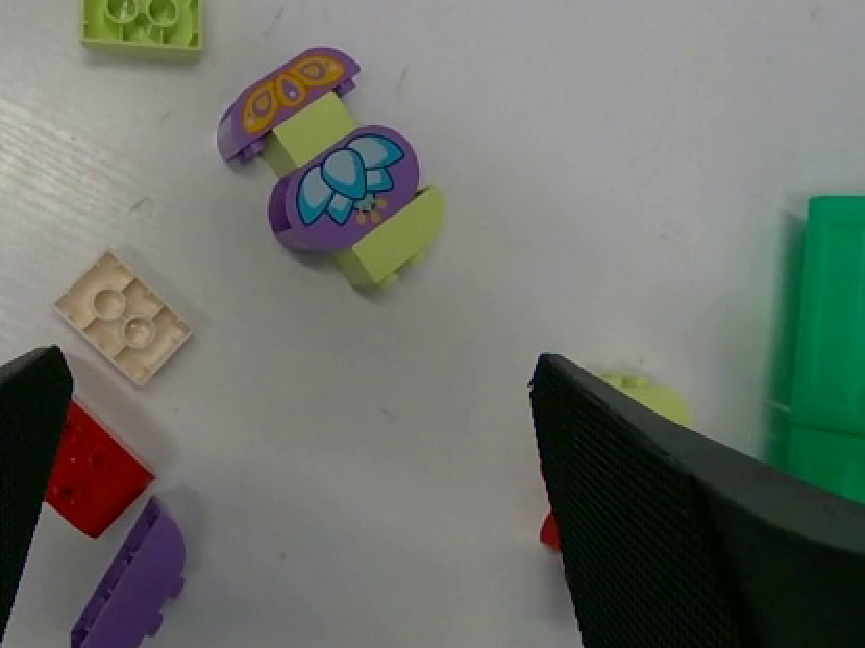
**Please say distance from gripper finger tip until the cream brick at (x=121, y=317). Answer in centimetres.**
18.8

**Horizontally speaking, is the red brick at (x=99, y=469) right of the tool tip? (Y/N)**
N.

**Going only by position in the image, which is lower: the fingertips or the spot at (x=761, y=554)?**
The spot at (x=761, y=554).

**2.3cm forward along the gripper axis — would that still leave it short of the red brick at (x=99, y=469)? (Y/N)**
Y.

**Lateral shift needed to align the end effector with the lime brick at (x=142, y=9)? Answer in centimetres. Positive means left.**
7.3

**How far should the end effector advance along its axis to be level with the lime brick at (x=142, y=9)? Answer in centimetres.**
21.2

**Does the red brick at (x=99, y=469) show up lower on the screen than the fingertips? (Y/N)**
Y.

